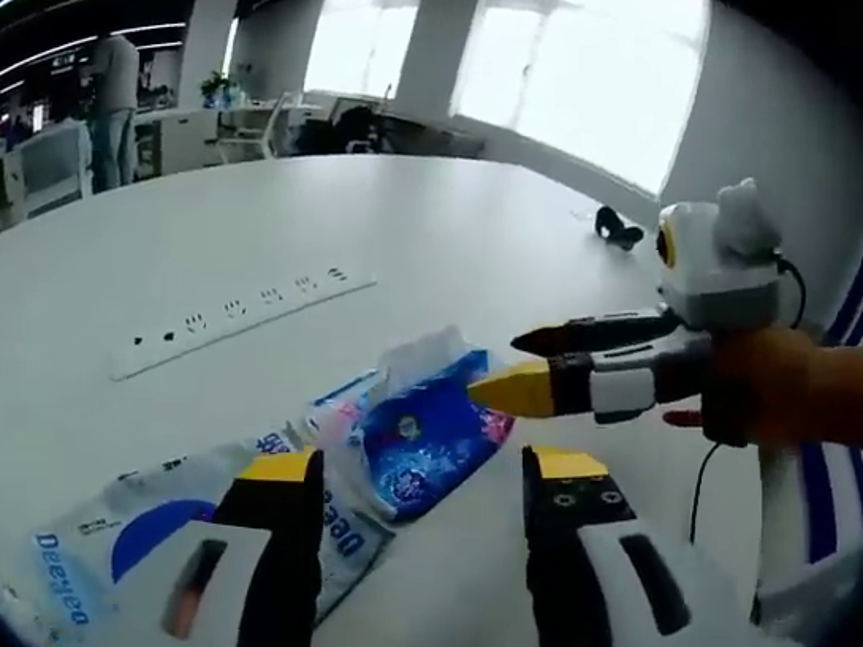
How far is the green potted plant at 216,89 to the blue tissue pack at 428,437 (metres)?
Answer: 3.274 meters
